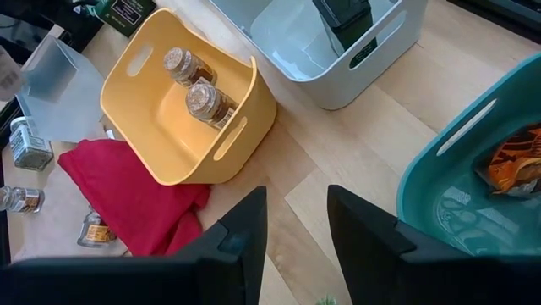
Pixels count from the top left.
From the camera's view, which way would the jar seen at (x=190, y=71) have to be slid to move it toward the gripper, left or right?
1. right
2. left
1
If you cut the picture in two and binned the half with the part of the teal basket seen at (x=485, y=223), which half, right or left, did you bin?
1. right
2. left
1
